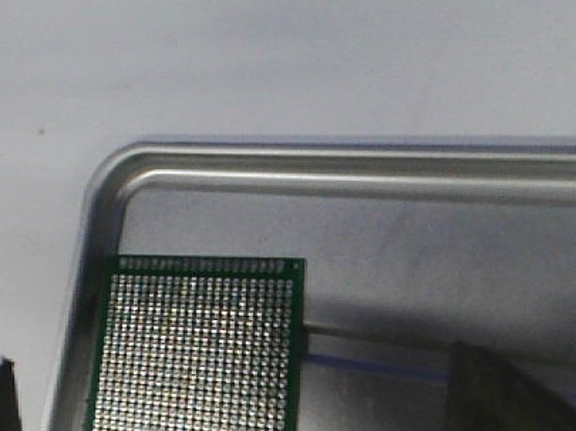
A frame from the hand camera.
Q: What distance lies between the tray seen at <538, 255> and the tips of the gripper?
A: Roughly 9.1 cm.
